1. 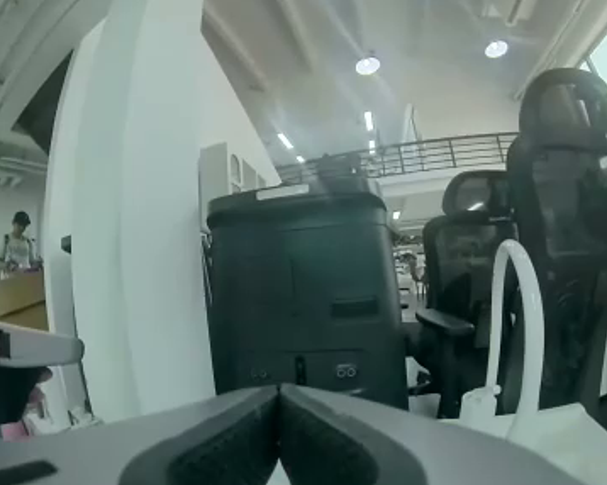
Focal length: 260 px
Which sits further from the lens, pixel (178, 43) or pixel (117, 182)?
Pixel (178, 43)
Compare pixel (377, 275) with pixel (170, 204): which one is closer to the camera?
Pixel (170, 204)
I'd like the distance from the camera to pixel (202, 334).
About 56.6 centimetres
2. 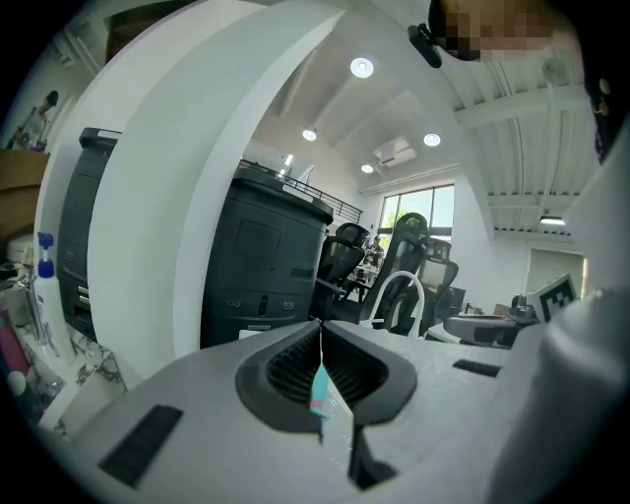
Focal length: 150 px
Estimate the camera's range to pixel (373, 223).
About 586.8 centimetres
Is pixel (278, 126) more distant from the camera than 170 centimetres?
Yes
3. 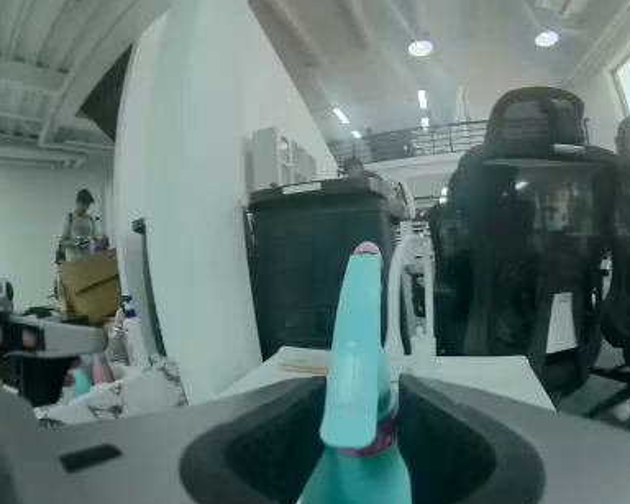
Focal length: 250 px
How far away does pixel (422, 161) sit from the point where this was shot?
About 501.2 centimetres
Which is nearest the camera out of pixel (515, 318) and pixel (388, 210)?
Pixel (515, 318)
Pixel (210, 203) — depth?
About 71.9 centimetres
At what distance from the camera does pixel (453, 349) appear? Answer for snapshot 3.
About 69.6 centimetres
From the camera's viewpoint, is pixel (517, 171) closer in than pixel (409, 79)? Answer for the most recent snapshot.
Yes
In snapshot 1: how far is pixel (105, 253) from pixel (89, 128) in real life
About 31.5 centimetres
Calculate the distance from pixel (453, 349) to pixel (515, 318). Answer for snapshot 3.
About 26.4 centimetres
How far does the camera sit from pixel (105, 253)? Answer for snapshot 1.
About 40.1 centimetres
